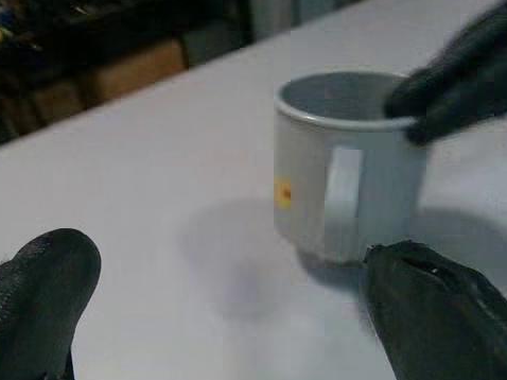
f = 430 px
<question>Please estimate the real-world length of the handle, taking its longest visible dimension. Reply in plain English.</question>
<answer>Estimated 0.055 m.</answer>
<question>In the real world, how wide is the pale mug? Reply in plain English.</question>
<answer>0.070 m</answer>
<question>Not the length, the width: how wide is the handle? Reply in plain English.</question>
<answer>The handle: about 0.014 m.</answer>
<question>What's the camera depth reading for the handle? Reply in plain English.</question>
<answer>I'd say 0.190 m.</answer>
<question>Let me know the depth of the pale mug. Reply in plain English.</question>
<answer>The pale mug sits about 0.191 m away.</answer>
